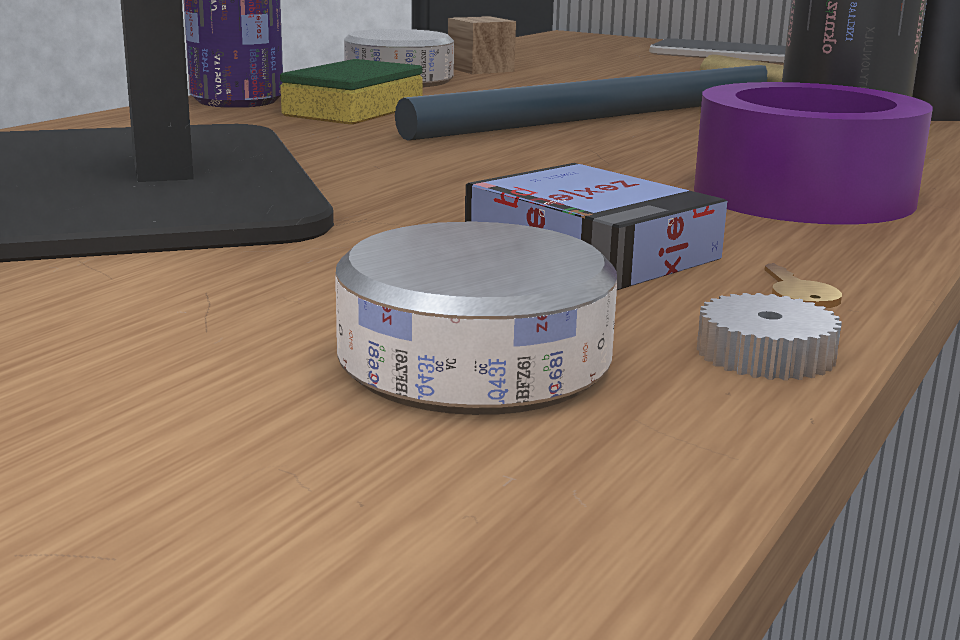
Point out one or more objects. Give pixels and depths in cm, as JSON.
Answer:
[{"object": "box", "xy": [608, 216], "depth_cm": 43.1}, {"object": "key", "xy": [802, 288], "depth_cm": 42.7}]

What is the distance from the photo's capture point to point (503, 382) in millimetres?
317

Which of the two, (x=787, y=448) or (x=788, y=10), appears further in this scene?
(x=788, y=10)

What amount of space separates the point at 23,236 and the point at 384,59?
1.490 feet

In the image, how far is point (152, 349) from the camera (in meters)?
0.364

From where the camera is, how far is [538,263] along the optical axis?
341 mm

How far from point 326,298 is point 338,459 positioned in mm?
126

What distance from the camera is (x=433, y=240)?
0.362m

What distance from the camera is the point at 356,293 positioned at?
1.066 feet

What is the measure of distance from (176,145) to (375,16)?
3.400 m

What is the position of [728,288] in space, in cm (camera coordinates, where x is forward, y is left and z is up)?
(43.5, -9.4, 1.2)

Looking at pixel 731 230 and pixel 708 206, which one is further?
pixel 731 230

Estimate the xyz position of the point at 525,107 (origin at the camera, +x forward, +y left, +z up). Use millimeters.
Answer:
(709, -28, 131)

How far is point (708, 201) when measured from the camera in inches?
17.95

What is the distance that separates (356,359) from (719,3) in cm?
95.7

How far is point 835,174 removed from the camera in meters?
0.517

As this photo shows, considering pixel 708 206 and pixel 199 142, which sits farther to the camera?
pixel 199 142

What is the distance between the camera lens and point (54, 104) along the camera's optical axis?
3920 mm
